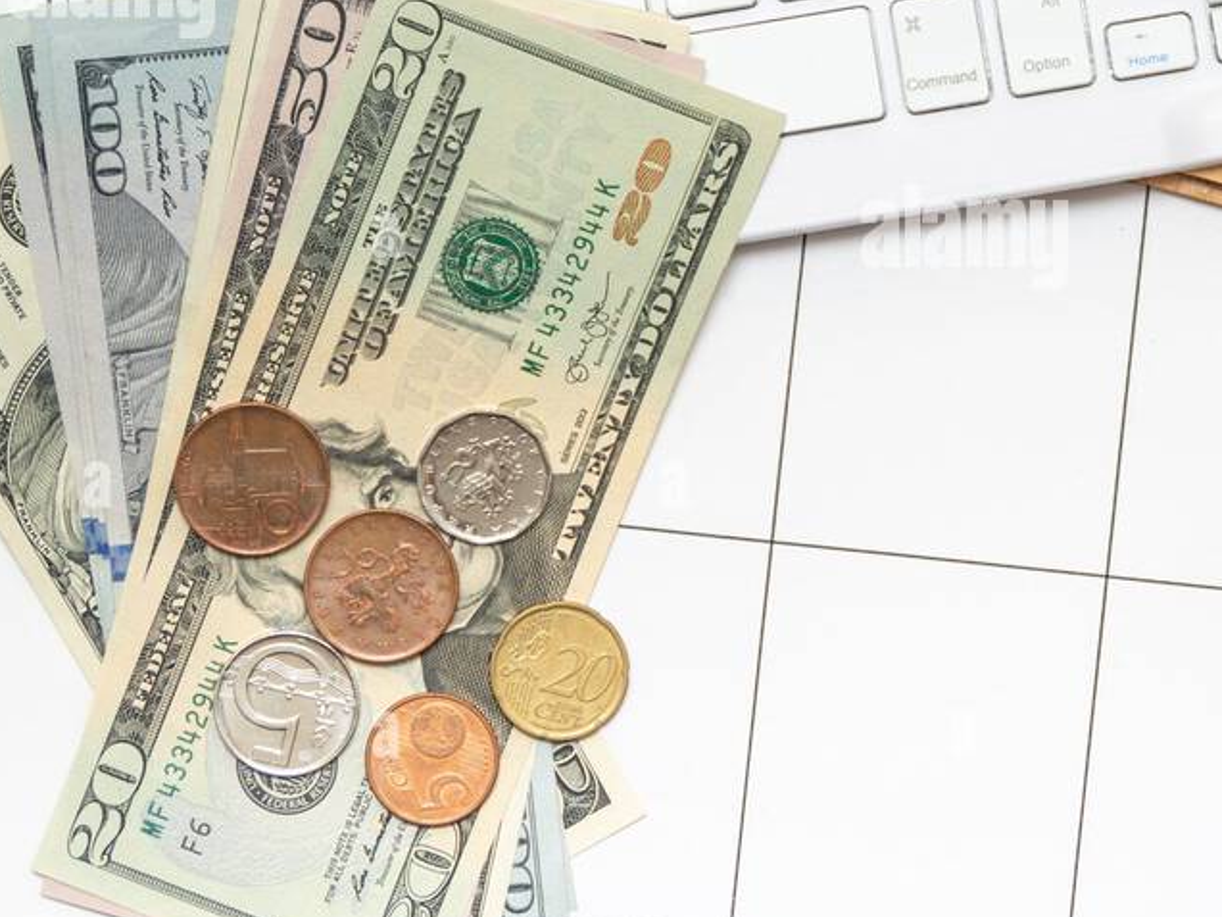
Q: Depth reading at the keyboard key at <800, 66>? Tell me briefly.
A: About 43.4 centimeters.
